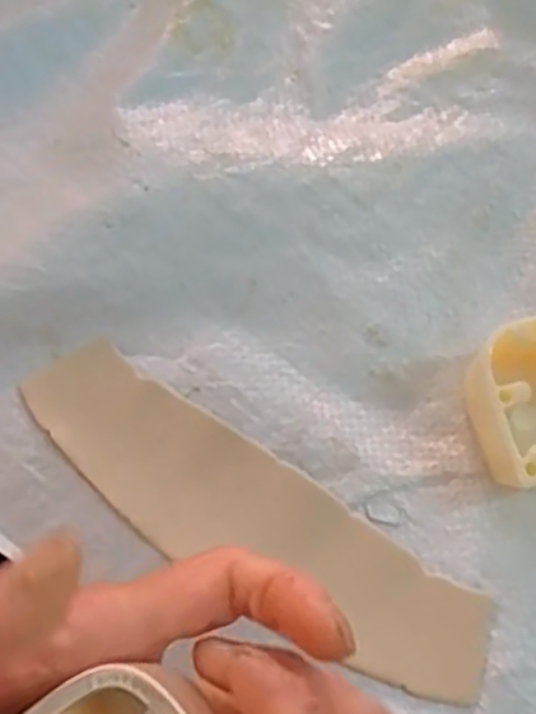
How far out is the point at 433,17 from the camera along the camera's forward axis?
0.398m

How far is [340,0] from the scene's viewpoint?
39.6 cm

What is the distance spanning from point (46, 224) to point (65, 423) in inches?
3.15

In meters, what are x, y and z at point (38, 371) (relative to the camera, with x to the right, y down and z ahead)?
(-0.086, 0.005, 0.311)

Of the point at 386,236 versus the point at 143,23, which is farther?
the point at 143,23

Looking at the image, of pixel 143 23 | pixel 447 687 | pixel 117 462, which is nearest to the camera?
pixel 447 687

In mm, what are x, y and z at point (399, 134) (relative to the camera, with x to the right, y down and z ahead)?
(58, -98, 354)

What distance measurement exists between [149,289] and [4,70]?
13.4 cm

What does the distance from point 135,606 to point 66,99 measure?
0.798 feet

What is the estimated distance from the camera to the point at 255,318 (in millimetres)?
320

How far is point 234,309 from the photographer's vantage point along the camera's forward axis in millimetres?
321

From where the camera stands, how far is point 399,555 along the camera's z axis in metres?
0.282

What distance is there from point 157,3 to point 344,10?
0.296 feet

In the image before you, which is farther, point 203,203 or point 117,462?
point 203,203

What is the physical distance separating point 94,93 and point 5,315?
0.110m

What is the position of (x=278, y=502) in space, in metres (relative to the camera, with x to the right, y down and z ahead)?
(0.004, 0.051, 0.289)

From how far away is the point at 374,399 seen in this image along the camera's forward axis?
1.015 ft

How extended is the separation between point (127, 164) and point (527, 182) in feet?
0.560

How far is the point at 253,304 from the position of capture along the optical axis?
0.322 metres

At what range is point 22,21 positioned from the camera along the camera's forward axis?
38.3cm

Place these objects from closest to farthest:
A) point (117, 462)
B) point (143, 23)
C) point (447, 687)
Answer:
1. point (447, 687)
2. point (117, 462)
3. point (143, 23)

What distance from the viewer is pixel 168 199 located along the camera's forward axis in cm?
32.6

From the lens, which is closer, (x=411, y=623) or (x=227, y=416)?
(x=411, y=623)
